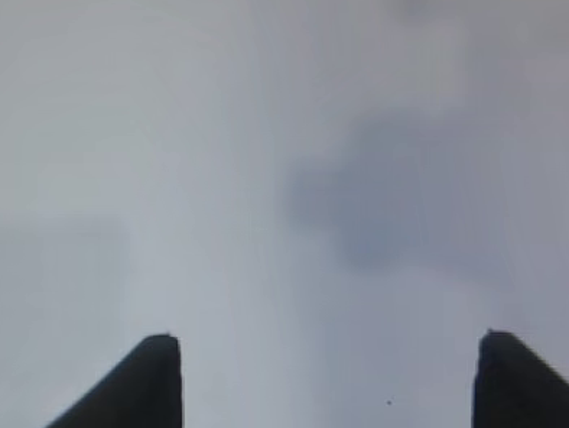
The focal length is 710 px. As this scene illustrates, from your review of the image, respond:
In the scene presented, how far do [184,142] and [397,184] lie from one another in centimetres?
9.0

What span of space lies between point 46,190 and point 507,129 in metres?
0.192

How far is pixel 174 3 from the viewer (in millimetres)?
304

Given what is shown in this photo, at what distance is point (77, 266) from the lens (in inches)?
11.17

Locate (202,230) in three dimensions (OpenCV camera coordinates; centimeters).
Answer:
(-3.3, 0.7, 28.8)

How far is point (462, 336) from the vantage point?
286mm

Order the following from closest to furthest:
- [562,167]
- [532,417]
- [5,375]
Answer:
1. [532,417]
2. [5,375]
3. [562,167]

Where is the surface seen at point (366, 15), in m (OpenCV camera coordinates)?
(0.036, -0.087, 0.307)

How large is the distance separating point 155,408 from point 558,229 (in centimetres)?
23.4

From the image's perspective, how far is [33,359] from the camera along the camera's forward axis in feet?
0.910

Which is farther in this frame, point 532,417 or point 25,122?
point 25,122

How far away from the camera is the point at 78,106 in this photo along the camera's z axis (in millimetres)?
295

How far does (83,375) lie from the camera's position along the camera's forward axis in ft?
0.910

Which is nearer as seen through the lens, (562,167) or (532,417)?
(532,417)

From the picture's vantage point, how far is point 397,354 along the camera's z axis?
0.283 m

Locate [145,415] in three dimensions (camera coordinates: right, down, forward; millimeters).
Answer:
(-19, 27, 98)

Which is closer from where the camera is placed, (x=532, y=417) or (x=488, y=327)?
(x=532, y=417)

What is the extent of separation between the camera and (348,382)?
28.1 cm

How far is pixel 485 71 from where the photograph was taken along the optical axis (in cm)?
30.5

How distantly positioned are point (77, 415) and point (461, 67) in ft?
0.828

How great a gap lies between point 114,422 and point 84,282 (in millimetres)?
201

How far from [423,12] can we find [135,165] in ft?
0.463

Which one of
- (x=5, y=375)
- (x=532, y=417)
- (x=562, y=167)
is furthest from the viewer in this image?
(x=562, y=167)
